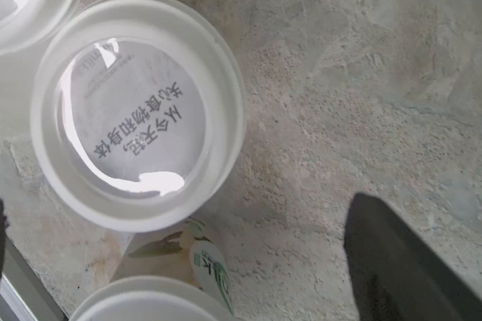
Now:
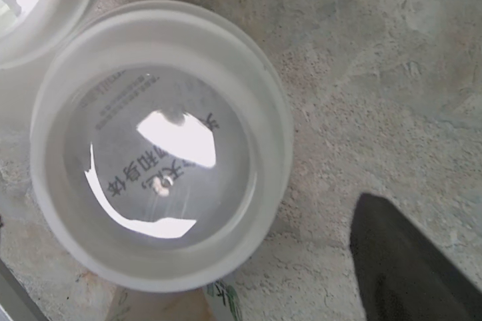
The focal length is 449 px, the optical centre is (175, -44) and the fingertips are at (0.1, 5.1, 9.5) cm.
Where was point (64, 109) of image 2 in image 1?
[57, 82]
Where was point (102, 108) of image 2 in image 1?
[88, 81]
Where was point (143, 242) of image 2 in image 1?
[123, 194]
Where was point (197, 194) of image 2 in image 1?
[167, 154]
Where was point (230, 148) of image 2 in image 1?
[191, 112]
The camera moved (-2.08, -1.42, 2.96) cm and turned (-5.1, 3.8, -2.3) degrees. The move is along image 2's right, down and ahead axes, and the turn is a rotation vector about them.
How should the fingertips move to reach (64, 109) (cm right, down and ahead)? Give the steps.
Match in image 1: (57, 82)
Lens distortion: small
Corrected for the turn = (57, 82) rotated by (5.1, -3.8, 2.3) degrees = (23, 37)
Disparity in y = 37 − 109 = -72 px
Pixels from centre = 37 − (-44) = 81 px
Depth = (focal length × move down − pixels from centre × move ahead) ÷ disparity = (449 × (-1.42) − 81 × 2.96) ÷ (-72) = (-637.58 − 239.76) ÷ (-72) = -877.34 ÷ (-72) = 12.2 cm
Right of the camera ≈ -3.0 cm
Down from the camera ≈ 3.9 cm
From the fingertips = (right, down, depth) − fingertips = (-3.0, 3.9, 12.2) − (0.1, 5.1, 9.5) = (-3.1, -1.2, 2.7) cm
Between the fingers? no
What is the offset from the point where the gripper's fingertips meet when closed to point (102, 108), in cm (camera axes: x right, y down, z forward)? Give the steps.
Match in image 1: (88, 81)
Lens distortion: small
Corrected for the turn = (88, 81) rotated by (5.1, -3.8, 2.3) degrees = (55, 36)
Disparity in y = 36 − 108 = -72 px
Pixels from centre = 36 − (-44) = 80 px
Depth = (focal length × move down − pixels from centre × move ahead) ÷ disparity = (449 × (-1.42) − 80 × 2.96) ÷ (-72) = (-637.58 − 236.8) ÷ (-72) = -874.38 ÷ (-72) = 12.1 cm
Right of the camera ≈ -2.0 cm
Down from the camera ≈ 3.8 cm
From the fingertips = (right, down, depth) − fingertips = (-2.0, 3.8, 12.1) − (0.1, 5.1, 9.5) = (-2.1, -1.3, 2.6) cm
Between the fingers? no
